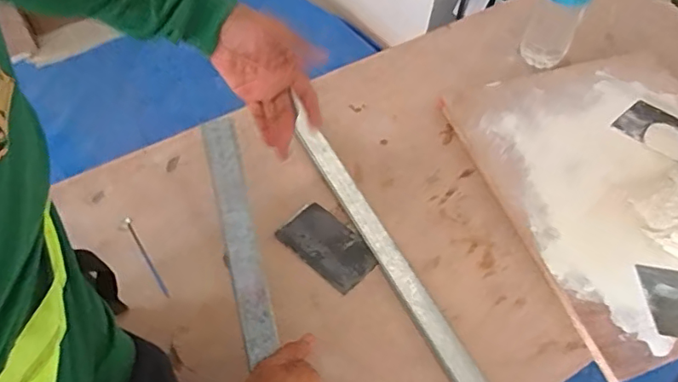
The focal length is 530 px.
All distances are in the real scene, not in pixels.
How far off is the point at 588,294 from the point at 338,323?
12.90 inches

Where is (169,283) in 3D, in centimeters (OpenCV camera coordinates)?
(-22.3, 12.3, 69.1)

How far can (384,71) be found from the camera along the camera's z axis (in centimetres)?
92.2

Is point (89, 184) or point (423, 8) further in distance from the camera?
point (423, 8)

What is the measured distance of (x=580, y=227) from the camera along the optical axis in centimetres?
74.1

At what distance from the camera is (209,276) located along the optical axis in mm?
700

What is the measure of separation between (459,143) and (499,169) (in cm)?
7.7

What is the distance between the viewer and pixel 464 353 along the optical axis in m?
0.641

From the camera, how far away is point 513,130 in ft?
2.760

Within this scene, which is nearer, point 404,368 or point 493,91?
point 404,368

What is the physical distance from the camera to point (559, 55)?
0.954 m

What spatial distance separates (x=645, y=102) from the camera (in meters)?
0.891

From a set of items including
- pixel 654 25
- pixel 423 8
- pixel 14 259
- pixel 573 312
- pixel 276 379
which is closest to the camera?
pixel 14 259

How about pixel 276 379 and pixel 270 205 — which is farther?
pixel 270 205

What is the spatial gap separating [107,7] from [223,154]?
0.187 m

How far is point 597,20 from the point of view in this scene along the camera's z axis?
1023mm

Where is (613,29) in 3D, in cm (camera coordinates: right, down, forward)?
(51.1, -29.6, 101.6)

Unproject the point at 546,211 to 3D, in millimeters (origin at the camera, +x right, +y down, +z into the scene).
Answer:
(298, 32, 760)

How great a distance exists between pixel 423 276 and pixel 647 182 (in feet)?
1.176

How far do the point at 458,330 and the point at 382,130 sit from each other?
344mm

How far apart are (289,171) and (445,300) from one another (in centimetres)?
29.3

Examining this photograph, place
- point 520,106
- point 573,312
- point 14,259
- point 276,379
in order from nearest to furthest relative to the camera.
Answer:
point 14,259 < point 276,379 < point 573,312 < point 520,106

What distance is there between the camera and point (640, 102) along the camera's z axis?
890 millimetres
